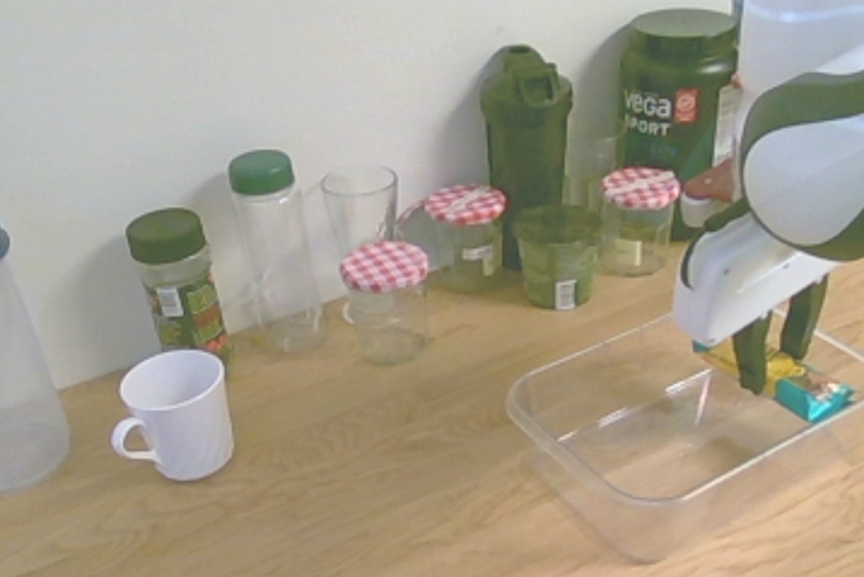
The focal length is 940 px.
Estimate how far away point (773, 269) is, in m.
0.652
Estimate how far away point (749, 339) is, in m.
0.716
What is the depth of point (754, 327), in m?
0.699
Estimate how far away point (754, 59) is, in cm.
56.7
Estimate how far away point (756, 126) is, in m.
0.492
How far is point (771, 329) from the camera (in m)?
0.706
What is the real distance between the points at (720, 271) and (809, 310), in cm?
14.6
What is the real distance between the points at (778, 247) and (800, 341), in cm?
13.2
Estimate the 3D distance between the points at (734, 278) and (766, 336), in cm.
9.7
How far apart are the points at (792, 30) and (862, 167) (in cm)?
13.4
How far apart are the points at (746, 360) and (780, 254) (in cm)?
11.3
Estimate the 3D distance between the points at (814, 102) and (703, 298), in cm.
19.1
